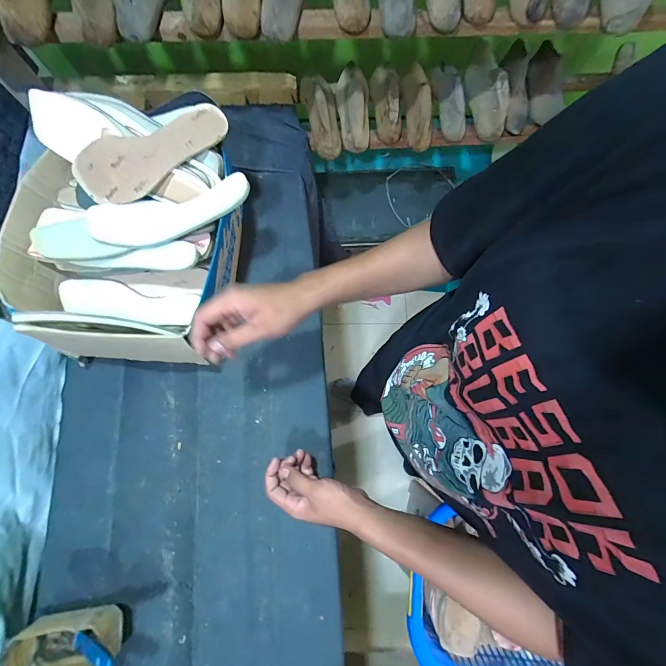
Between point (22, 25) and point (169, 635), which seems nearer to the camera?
point (22, 25)

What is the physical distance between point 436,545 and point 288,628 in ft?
0.98

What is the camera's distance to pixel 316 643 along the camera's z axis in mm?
508

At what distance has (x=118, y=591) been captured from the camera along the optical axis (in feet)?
1.74

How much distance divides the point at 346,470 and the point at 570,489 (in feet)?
4.31

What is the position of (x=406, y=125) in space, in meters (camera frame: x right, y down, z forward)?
(0.164, -0.466, 0.737)

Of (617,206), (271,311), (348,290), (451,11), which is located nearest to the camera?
(617,206)

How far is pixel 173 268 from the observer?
1.657 feet

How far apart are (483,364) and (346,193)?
0.87 metres

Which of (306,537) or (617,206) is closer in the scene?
(617,206)

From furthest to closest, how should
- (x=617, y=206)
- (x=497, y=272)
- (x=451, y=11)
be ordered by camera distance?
(x=451, y=11)
(x=497, y=272)
(x=617, y=206)

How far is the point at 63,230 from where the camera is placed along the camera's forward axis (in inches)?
18.32

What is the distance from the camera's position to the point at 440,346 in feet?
1.32

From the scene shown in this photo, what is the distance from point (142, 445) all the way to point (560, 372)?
645 mm

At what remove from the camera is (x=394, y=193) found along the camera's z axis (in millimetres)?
1017

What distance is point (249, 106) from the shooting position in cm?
74.7

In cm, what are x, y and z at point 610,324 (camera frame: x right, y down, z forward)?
(15.7, -0.5, 18.7)

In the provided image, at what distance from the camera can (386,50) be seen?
78.0 centimetres

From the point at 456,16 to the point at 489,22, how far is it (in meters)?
0.06

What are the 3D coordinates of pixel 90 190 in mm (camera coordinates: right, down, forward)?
(-362, -212, 491)

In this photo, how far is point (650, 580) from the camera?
18.2 centimetres

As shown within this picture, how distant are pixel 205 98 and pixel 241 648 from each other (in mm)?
822
